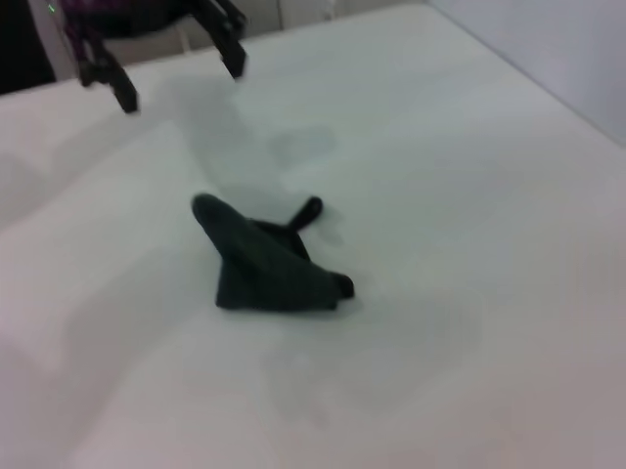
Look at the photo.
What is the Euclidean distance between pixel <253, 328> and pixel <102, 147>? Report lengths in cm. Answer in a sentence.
They're about 28.9 centimetres apart.

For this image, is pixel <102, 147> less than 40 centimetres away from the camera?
no

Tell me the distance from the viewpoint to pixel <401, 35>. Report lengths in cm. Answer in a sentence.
It's roughly 72.8 centimetres from the lens.

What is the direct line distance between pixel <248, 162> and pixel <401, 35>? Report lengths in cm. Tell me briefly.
About 29.4 centimetres apart.

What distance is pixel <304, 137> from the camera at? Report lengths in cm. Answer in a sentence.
It's roughly 58.4 centimetres from the lens.

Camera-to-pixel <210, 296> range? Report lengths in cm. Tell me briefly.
44.4 centimetres or so.

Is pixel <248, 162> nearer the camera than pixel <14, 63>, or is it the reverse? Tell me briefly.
Going with pixel <248, 162>.

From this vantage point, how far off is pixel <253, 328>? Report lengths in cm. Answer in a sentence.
It's roughly 41.9 centimetres from the lens.

